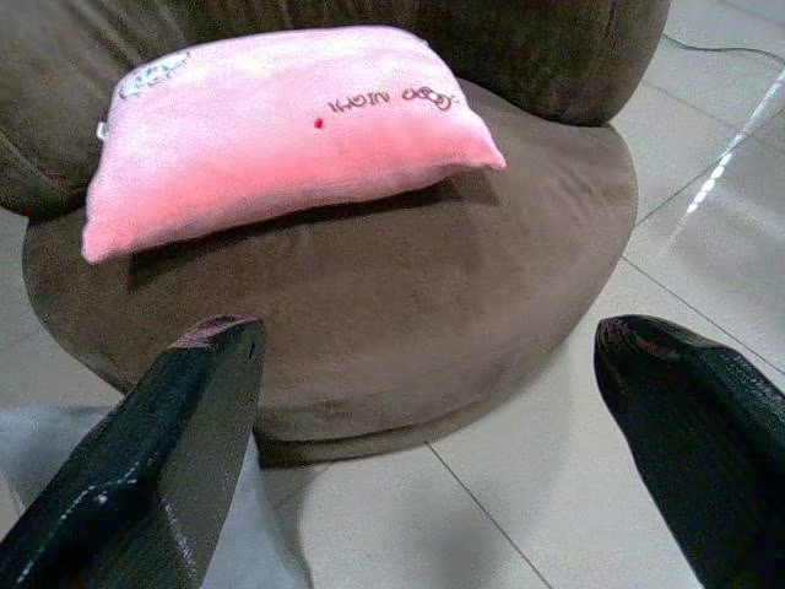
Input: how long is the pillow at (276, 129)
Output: 35.3 centimetres.
